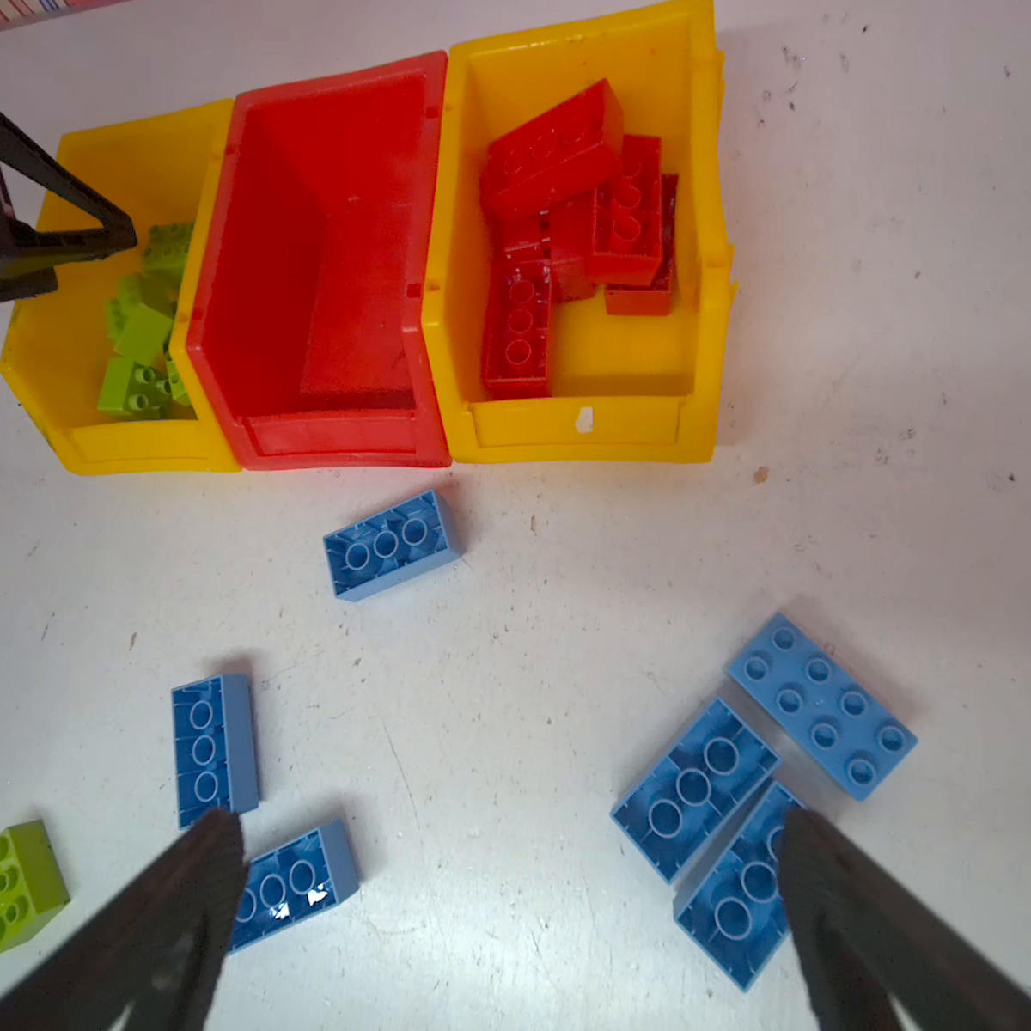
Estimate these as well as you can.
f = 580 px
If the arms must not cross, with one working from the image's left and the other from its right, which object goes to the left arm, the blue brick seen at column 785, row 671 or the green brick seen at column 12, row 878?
the green brick
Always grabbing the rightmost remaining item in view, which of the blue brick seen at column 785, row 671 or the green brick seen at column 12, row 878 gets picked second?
the green brick
